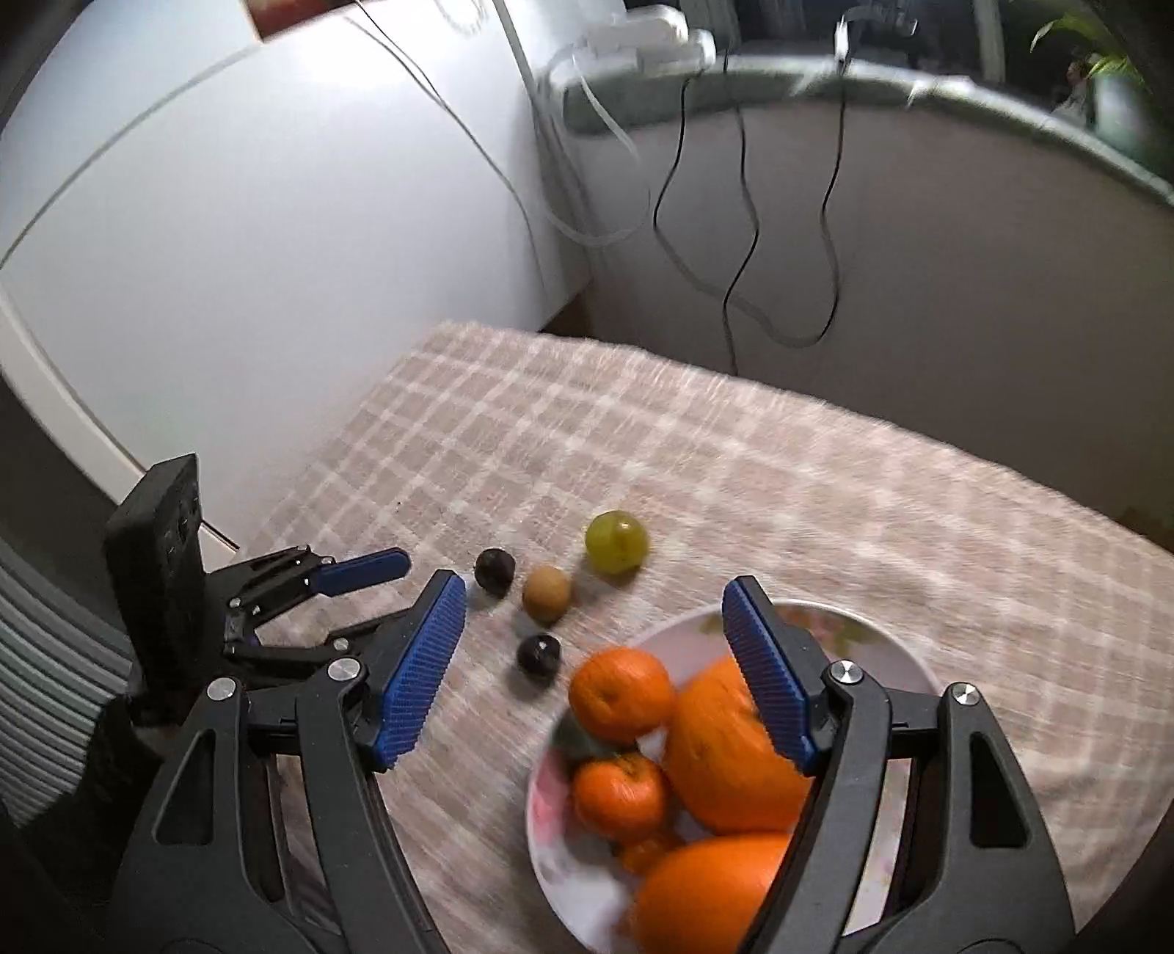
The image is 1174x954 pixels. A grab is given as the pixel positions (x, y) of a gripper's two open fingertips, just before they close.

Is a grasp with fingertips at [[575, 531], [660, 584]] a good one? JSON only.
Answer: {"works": true}

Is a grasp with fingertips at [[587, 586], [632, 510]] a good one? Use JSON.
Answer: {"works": true}

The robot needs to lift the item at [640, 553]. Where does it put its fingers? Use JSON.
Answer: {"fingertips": [[575, 549], [668, 556]]}

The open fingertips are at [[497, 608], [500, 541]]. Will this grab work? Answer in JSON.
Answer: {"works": true}

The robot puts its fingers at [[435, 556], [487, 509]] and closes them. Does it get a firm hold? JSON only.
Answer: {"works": false, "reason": "misses"}

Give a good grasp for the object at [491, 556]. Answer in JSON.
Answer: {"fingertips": [[470, 600], [526, 546]]}

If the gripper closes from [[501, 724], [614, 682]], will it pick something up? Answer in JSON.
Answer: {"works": false, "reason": "misses"}

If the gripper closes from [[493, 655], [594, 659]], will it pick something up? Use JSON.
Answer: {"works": true}

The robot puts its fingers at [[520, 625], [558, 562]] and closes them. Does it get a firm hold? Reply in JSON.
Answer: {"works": true}

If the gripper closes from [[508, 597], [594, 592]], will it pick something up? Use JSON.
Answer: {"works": true}

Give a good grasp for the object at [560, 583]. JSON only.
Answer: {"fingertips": [[514, 597], [588, 599]]}

